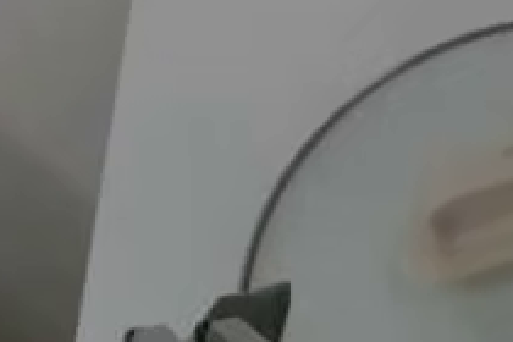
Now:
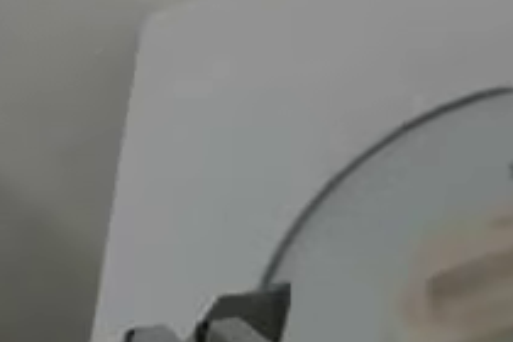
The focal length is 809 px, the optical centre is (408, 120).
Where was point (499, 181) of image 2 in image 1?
[505, 116]
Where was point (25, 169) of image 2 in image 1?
[19, 113]
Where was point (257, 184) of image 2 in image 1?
[255, 122]
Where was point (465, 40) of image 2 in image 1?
out of view
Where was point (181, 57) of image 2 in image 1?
out of view
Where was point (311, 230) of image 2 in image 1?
[310, 168]
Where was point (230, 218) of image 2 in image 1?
[227, 156]
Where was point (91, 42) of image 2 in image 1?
out of view
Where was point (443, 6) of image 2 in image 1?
out of view
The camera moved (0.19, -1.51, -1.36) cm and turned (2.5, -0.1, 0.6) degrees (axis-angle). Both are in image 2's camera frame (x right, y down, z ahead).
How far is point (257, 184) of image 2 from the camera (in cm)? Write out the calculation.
Match in image 1: (255, 122)
Lens distortion: small
Without the rotation = (255, 122) rotated by (-2.5, 0.1, -0.6) degrees = (257, 159)
Parallax in y = 159 - 184 = -25 px
Pixels from centre = 159 - 120 = 39 px
Depth = (focal length * move down - pixels from centre * move ahead) / parallax = (809 * (-1.51) - 39 * (-1.36)) / (-25) = (-1221.59 - (-53.04)) / (-25) = -1168.55 / (-25) = 46.7 cm
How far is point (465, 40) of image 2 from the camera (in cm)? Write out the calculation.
Match in image 1: out of view, so can't triangulate
Depth: about 49.3 cm
